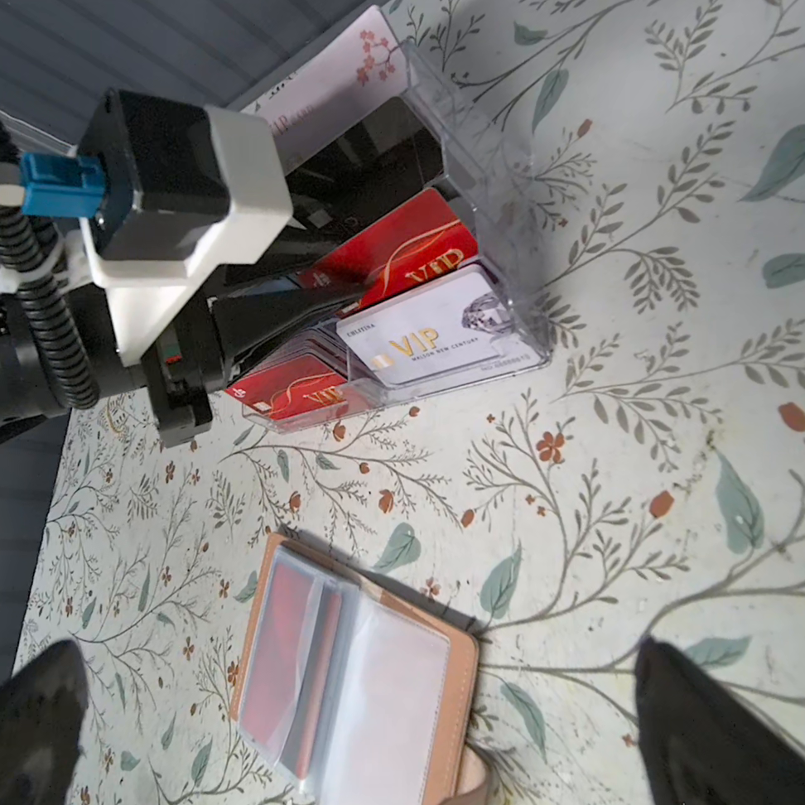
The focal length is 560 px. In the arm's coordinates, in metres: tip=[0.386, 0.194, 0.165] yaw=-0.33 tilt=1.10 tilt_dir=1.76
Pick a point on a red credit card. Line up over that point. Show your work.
Red credit card: pixel (416, 245)
Where the gripper would land: (660, 646)
Gap right in the picture ≈ -0.049 m
Gap up in the picture ≈ 0.148 m
Picture right, in the arm's axes = (cos(yaw), sin(yaw)) = (cos(-0.33), sin(-0.33)) = (0.946, -0.324)
Picture up, in the arm's axes = (-sin(yaw), cos(yaw)) = (0.324, 0.946)
Move = gap right × picture right + gap up × picture up = -0.049 × (0.946, -0.324) + 0.148 × (0.324, 0.946) = (0.002, 0.156) m
Target = tip + move = (0.386, 0.194) + (0.002, 0.156) = (0.388, 0.350) m
Distance to move = √(0.002² + 0.156²) = 0.156 m
Lined up already (within 0.02 m)? 0.156 ≥ 0.02, so no
